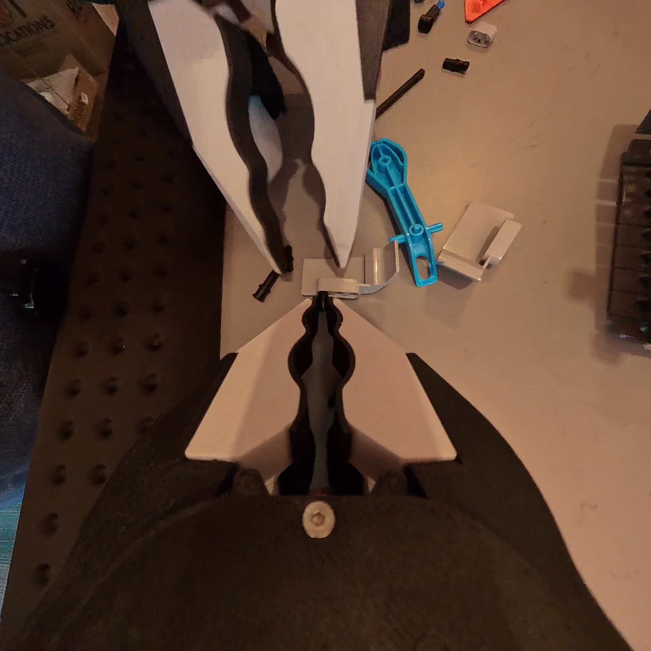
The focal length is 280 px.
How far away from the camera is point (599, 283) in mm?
140

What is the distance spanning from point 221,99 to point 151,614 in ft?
0.465

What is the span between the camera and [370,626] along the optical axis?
0.038 meters

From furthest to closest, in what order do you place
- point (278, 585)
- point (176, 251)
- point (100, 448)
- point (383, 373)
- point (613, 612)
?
point (176, 251)
point (100, 448)
point (613, 612)
point (383, 373)
point (278, 585)

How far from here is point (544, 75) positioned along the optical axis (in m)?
0.175

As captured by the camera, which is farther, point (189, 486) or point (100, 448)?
point (100, 448)

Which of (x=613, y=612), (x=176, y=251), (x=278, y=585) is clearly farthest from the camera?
(x=176, y=251)

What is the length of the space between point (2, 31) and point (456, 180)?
305.1cm

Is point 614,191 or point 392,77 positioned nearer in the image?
point 614,191

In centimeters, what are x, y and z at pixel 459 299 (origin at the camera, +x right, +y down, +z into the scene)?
(7.1, -1.4, 14.9)

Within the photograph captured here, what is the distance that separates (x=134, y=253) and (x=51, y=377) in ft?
0.274

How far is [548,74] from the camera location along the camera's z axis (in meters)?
0.175

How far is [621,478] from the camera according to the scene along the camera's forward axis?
0.390ft

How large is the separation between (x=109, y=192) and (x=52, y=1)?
2700 mm

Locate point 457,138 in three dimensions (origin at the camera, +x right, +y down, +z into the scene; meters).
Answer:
(0.081, -0.116, 0.174)

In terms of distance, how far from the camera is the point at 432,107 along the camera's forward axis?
0.183m

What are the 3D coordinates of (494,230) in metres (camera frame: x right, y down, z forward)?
(0.091, -0.051, 0.153)

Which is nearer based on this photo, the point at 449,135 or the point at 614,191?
the point at 614,191

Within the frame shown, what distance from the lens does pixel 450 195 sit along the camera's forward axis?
16.5 centimetres

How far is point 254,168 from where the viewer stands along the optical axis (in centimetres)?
11.7

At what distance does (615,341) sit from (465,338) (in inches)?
2.55

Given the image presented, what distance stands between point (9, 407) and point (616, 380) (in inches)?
11.83

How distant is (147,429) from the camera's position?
0.138 metres
